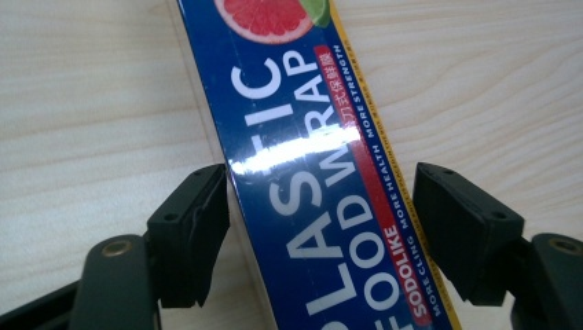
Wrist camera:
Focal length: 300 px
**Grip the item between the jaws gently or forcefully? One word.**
Gently

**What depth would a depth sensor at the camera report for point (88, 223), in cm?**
Roughly 11.2 cm.

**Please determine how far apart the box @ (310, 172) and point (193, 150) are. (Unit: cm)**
Roughly 7.5 cm.

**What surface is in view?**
It is a pale surface with a light wood grain.

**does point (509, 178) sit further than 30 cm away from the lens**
No.

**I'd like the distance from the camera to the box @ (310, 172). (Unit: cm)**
Roughly 6.9 cm.

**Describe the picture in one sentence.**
A blue box of plastic food wrap with a grapefruit picture lies between two black gripper fingers on a light wood-grain surface.

